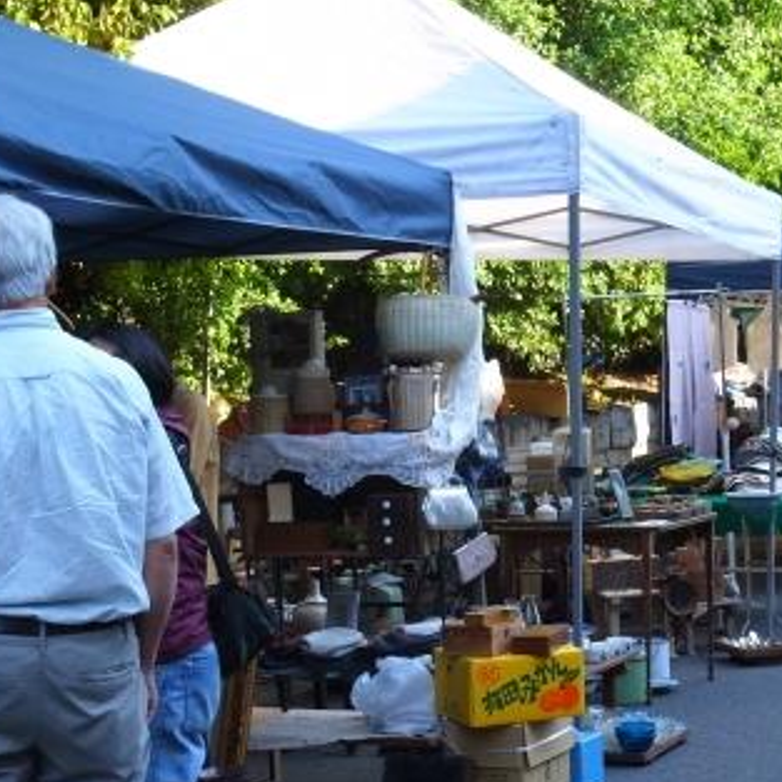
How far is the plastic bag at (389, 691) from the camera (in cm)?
775.4
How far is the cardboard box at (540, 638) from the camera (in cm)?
752.7
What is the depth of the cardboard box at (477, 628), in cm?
744.5
